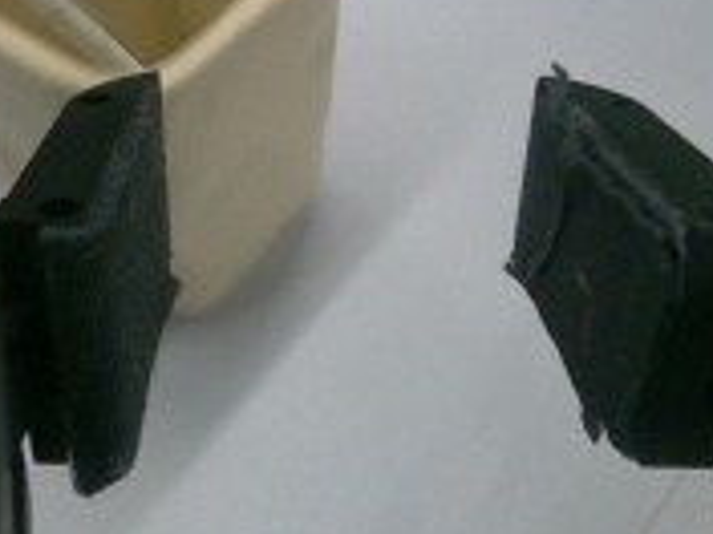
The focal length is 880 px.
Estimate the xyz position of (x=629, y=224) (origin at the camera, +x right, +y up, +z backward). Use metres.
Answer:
(0.028, 0.004, -0.093)

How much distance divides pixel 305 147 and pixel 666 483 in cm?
13.5

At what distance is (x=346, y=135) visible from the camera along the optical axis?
0.30m

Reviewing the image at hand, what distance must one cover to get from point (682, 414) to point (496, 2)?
0.889 feet

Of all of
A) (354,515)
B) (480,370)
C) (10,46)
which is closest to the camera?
(10,46)

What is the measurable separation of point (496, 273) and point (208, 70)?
0.436 feet

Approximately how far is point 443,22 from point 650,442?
0.26 meters

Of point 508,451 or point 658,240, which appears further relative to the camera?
point 508,451

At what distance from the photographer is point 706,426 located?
9.5 centimetres

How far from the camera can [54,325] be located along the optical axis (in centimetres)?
8.4

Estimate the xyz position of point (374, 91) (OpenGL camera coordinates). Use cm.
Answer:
(0.6, 6.2, -31.0)

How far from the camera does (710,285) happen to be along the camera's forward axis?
0.284ft

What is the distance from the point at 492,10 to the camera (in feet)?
1.10

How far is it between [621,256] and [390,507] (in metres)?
0.16

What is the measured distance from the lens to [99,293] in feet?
0.28

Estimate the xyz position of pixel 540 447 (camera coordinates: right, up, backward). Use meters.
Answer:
(0.050, -0.050, -0.250)

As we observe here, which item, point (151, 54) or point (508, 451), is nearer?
point (508, 451)

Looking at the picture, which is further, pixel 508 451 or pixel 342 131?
pixel 342 131

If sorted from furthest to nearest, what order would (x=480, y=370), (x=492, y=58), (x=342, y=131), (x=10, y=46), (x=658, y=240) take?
(x=492, y=58) > (x=342, y=131) > (x=480, y=370) > (x=10, y=46) > (x=658, y=240)

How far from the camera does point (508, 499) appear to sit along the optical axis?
24.2 cm

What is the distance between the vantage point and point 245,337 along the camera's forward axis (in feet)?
0.85

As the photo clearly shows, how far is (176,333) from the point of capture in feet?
0.84

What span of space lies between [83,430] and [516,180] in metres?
0.23
